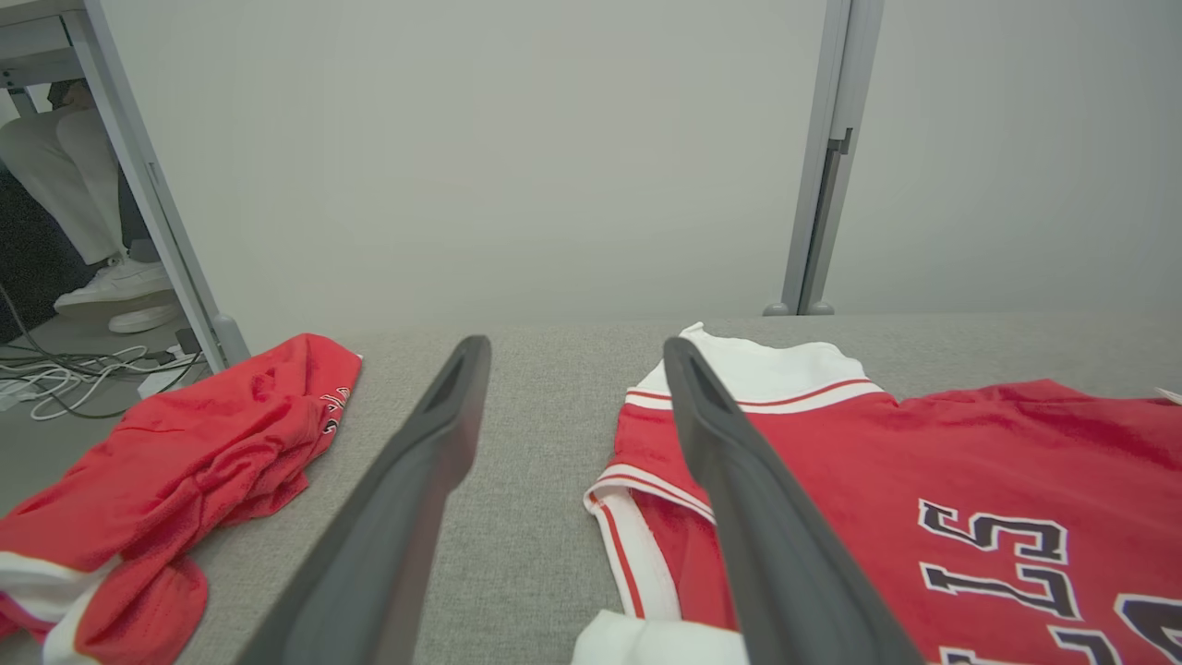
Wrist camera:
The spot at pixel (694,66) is 8.8 inches above the table.
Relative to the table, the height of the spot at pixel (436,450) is 5.6 inches.
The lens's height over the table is 7.6 inches.
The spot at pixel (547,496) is 0.0 inches above the table.
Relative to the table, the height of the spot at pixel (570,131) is 6.1 inches.
